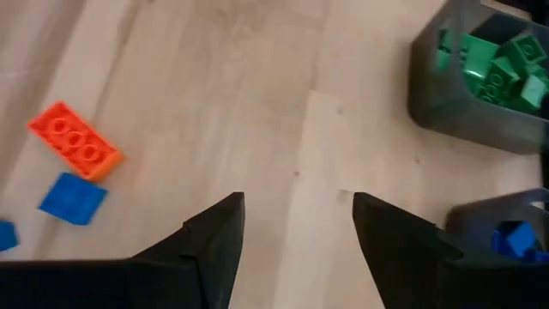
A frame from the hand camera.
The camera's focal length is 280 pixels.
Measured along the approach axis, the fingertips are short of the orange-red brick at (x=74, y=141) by 11.8 cm.
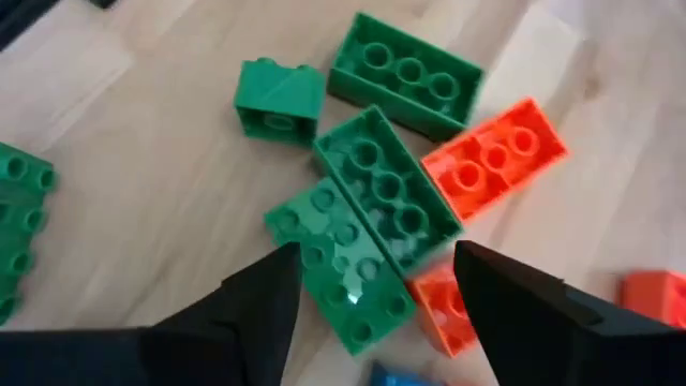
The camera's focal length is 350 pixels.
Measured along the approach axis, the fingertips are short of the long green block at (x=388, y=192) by 3.8 cm.
